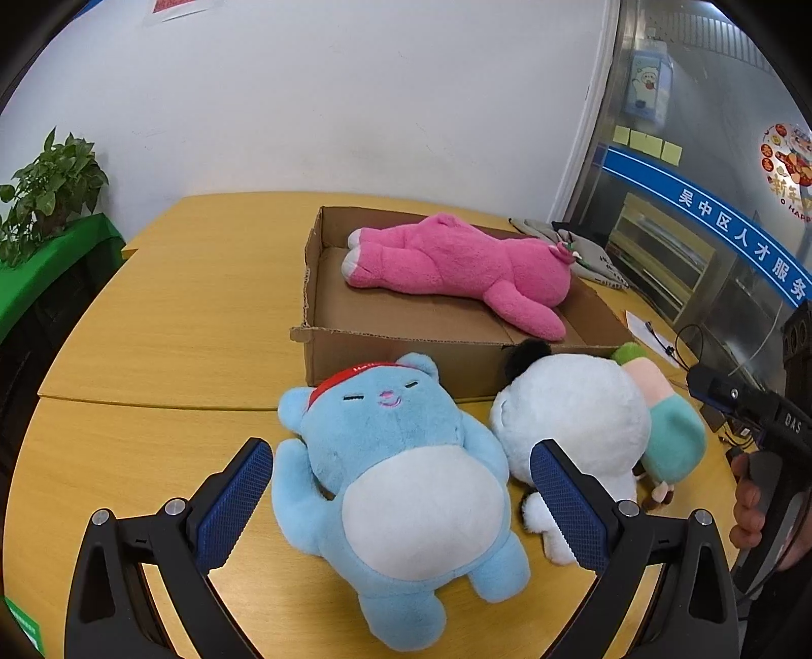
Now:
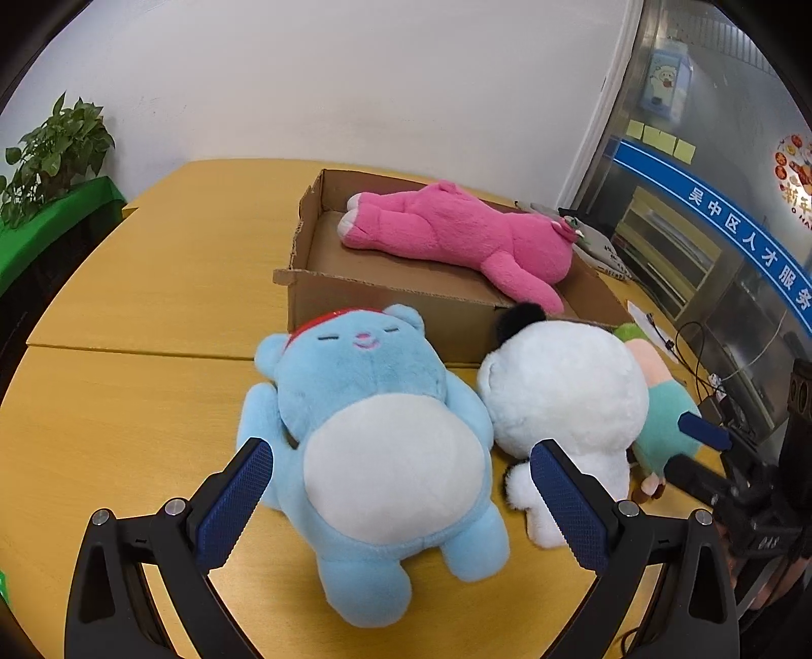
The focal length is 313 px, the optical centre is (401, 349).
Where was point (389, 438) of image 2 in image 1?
[419, 489]
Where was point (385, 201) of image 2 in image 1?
[386, 236]
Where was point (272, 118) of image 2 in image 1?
[265, 151]
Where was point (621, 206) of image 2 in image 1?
[613, 214]
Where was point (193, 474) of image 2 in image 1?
hidden
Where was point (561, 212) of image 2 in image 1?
[554, 225]
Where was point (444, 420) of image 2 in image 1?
[466, 466]
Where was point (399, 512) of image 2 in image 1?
[432, 552]
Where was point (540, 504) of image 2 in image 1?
[555, 527]
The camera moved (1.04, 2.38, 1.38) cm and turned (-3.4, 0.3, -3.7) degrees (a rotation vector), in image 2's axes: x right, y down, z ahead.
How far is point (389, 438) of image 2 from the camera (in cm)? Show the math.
In image 1: (419, 489)
Lens distortion: too large to triangulate
Depth: about 15.0 cm
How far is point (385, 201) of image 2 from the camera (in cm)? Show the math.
In image 1: (386, 236)
Lens distortion: too large to triangulate
Depth: about 43.9 cm
